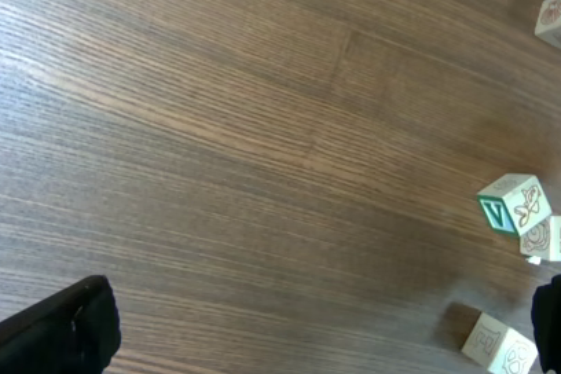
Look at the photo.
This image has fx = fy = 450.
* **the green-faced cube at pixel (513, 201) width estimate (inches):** 1.6
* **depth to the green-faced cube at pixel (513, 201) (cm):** 28.3
